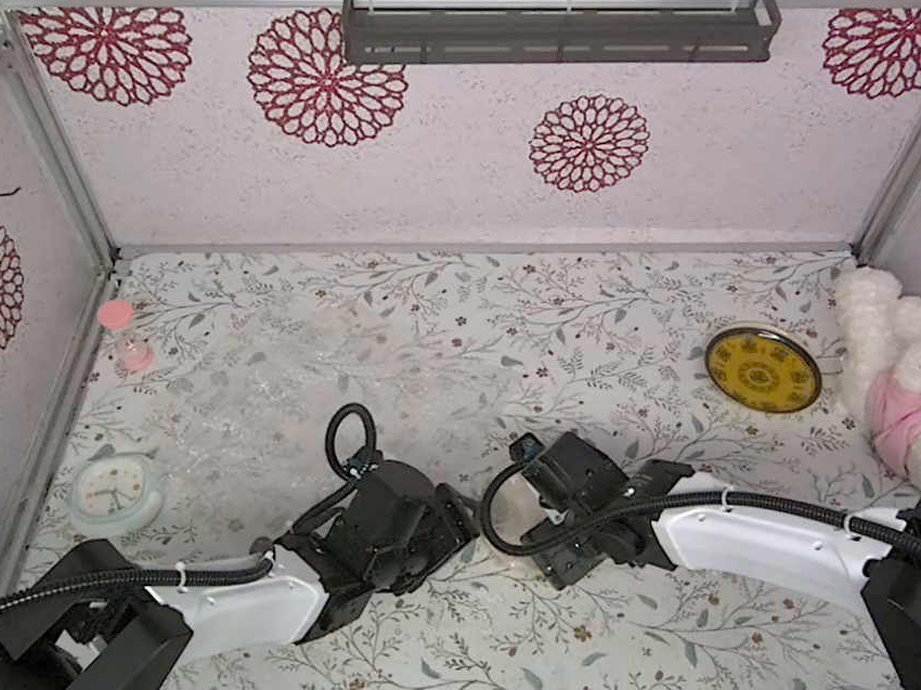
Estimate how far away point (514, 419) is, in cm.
104.7
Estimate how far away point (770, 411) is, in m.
1.040
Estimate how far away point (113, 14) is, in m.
0.981
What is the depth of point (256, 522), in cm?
95.7
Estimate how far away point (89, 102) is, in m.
1.073
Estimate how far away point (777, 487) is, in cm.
98.9
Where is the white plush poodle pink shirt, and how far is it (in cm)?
(898, 361), 93.8 cm
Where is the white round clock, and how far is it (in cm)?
(118, 493), 94.5 cm
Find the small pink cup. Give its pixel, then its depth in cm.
(135, 355), 108.3 cm
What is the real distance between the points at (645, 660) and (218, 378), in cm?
63.6
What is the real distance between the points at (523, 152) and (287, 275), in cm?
39.4
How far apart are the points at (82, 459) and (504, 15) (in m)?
0.748
